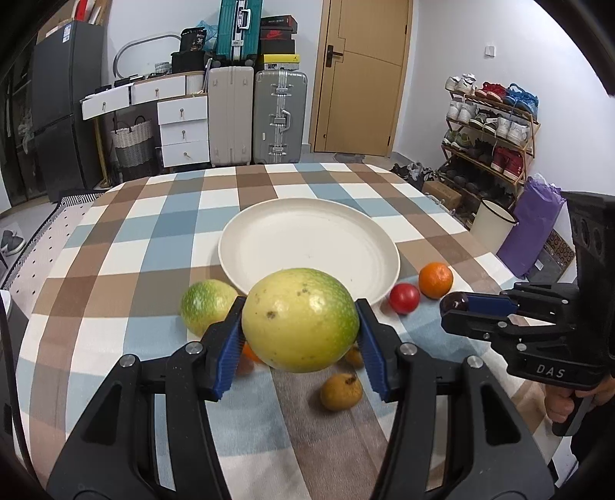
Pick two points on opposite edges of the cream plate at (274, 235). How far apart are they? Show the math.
Actual span ≈ 19.9 cm
Opposite edges: (219, 241), (399, 256)
Apparent span = √((399 - 219)² + (256 - 241)²) = 181 px
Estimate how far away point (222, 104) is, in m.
1.284
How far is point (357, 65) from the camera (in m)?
1.691
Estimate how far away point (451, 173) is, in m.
1.402
